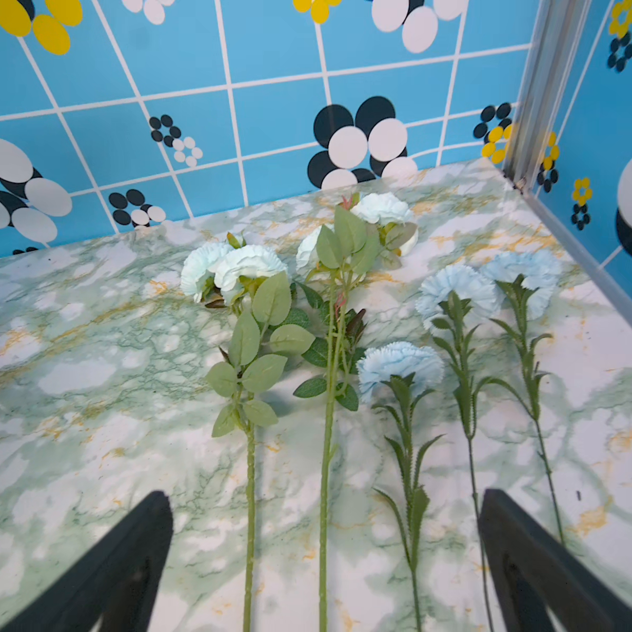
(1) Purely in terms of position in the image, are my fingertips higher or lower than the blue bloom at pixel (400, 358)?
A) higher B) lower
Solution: B) lower
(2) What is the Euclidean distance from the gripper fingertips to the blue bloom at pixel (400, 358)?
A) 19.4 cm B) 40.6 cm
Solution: A) 19.4 cm
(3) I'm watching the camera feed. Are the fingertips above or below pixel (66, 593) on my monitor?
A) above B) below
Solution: A) above
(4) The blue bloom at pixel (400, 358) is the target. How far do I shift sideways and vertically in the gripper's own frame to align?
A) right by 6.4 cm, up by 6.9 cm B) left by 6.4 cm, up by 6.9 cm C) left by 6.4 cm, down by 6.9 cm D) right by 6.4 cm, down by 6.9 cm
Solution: D) right by 6.4 cm, down by 6.9 cm
